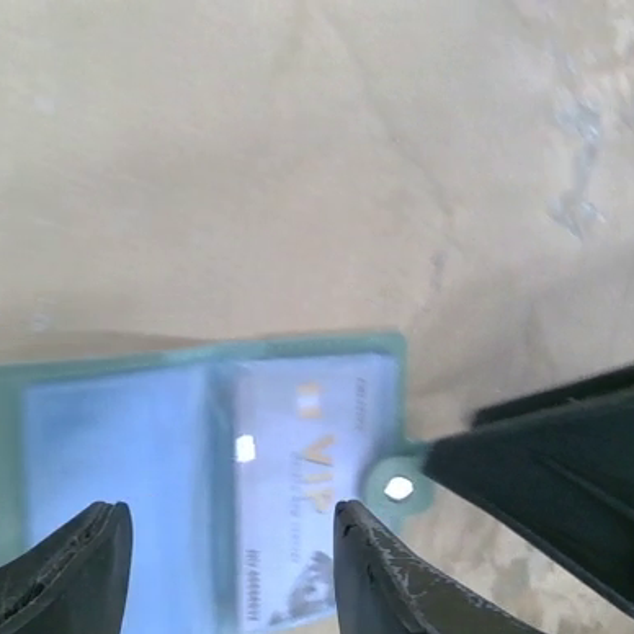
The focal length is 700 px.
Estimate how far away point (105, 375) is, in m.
0.209
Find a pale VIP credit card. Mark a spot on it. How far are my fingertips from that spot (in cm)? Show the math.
Where the fingertips would meet: at (230, 518), depth ≈ 14.8 cm
Pale VIP credit card: at (316, 412), depth ≈ 24.4 cm
Forward = object depth − fingertip depth = 24.4 − 14.8 = 9.6 cm
Right of the fingertips ≈ 2.5 cm
Down from the fingertips ≈ -2.0 cm
Total distance = √(forward² + right² + down²) = √(9.6² + 2.5² + (-2.0)²) = 10.1 cm
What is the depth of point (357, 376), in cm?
25.2
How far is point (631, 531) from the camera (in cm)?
19.6
